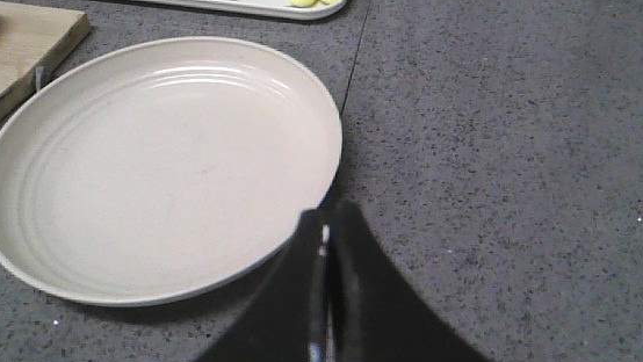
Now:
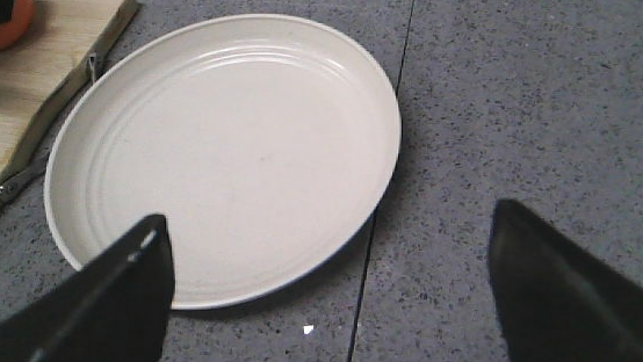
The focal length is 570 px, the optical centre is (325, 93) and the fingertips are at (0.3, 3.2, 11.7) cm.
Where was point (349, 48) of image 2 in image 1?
[297, 71]
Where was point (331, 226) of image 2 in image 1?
[267, 235]
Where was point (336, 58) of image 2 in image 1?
[283, 80]
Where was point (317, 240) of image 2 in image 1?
[252, 247]
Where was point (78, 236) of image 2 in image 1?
[8, 238]
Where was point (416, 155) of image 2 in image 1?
[356, 173]
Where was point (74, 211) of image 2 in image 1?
[6, 215]
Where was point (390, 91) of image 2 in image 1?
[334, 111]
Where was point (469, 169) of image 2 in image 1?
[405, 188]
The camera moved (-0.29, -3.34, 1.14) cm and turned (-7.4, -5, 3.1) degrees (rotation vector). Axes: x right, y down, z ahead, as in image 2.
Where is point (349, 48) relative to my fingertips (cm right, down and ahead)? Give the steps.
Same point in image 1: (297, 71)
Lens distortion: small
Corrected for the turn = (297, 71) rotated by (7.4, 5, -3.1) degrees = (344, -3)
Shift in y = -3 - 48 = -51 px
Pixels from centre = -3 - 93 = -96 px
Depth = (focal length * move down - pixels from centre * move ahead) / shift = (570 * (-3.34) - (-96) * 1.14) / (-51) = (-1903.8 - (-109.44)) / (-51) = -1794.36 / (-51) = 35.2 cm
Right of the camera = (x - centre x) * depth / focal length = (349 - 325) * 35.2 / 570 = 1.5 cm
Down from the camera = (y - centre y) * depth / focal length = (48 - 93) * 35.2 / 570 = -2.8 cm
Offset = (right, down, depth) - fingertips = (1.5, -2.8, 35.2) - (0.3, 3.2, 11.7) = (1.2, -6.0, 23.5) cm
Between the fingers? no
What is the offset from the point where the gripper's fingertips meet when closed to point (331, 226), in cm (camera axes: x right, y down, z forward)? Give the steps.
Same point in image 1: (267, 235)
Lens distortion: small
Corrected for the turn = (267, 235) rotated by (7.4, 5, -3.1) degrees = (323, 160)
Shift in y = 160 - 226 = -66 px
Pixels from centre = 160 - 93 = 67 px
Depth = (focal length * move down - pixels from centre * move ahead) / shift = (570 * (-3.34) - 67 * 1.14) / (-66) = (-1903.8 - 76.38) / (-66) = -1980.18 / (-66) = 30.0 cm
Right of the camera = (x - centre x) * depth / focal length = (331 - 325) * 30.0 / 570 = 0.3 cm
Down from the camera = (y - centre y) * depth / focal length = (226 - 93) * 30.0 / 570 = 7.0 cm
Offset = (right, down, depth) - fingertips = (0.3, 7.0, 30.0) - (0.3, 3.2, 11.7) = (0.0, 3.8, 18.3) cm
Between the fingers? no
